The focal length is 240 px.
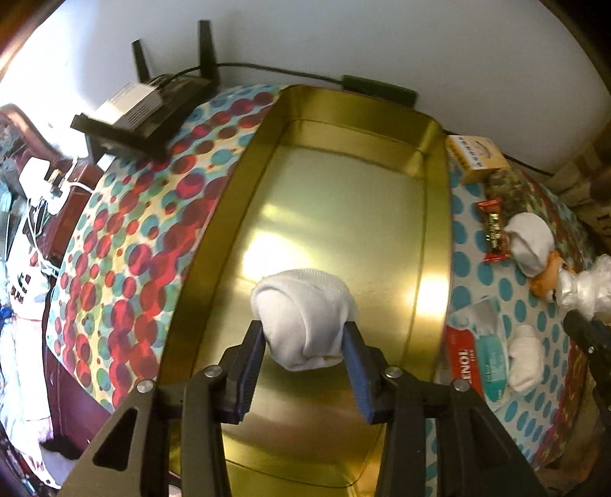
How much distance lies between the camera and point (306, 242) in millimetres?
183

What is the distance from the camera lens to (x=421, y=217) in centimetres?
18.8

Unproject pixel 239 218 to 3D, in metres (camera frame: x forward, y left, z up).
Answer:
(0.181, 0.050, 0.036)

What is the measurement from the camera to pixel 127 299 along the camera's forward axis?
0.175m

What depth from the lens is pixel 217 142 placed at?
22.4 centimetres

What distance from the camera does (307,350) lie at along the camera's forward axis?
4.40 inches

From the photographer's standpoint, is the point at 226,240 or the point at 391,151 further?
the point at 391,151

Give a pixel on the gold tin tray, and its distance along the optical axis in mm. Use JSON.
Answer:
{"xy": [435, 214], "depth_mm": 162}

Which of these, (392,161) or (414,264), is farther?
(392,161)

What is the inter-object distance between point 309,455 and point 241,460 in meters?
0.054

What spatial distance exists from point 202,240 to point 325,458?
7.09 inches

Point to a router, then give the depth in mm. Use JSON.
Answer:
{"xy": [153, 111], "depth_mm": 199}

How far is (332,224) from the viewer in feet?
0.614

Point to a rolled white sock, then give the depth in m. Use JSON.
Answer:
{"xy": [306, 317], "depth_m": 0.106}

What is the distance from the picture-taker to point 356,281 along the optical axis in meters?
0.173

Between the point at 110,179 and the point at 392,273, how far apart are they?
347 mm

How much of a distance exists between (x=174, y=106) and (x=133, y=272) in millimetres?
206

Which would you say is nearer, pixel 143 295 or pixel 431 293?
pixel 431 293

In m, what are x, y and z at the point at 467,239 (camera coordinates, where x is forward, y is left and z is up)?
(0.186, -0.161, 0.023)

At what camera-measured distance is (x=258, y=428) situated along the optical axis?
14.2cm
